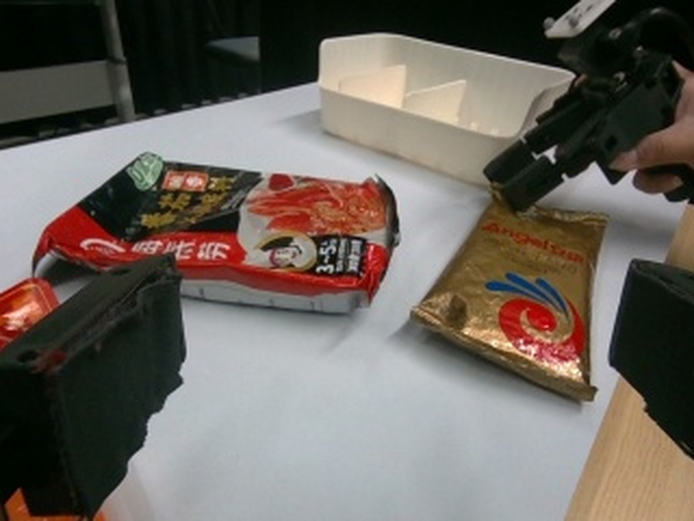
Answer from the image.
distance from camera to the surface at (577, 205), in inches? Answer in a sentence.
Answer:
From where the picture was taken, the surface at (577, 205) is about 16.6in away.
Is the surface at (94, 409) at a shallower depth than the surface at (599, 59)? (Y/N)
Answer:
Y
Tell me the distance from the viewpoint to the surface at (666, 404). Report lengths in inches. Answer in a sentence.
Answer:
Along the camera's viewing axis, the surface at (666, 404) is 3.1in out.
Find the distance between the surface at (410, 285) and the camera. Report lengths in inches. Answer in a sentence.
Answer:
The z-distance from the camera to the surface at (410, 285) is 11.8in.
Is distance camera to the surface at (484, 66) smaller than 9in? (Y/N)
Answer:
N
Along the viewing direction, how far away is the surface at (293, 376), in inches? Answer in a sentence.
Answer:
The distance from the camera to the surface at (293, 376) is 9.0in.
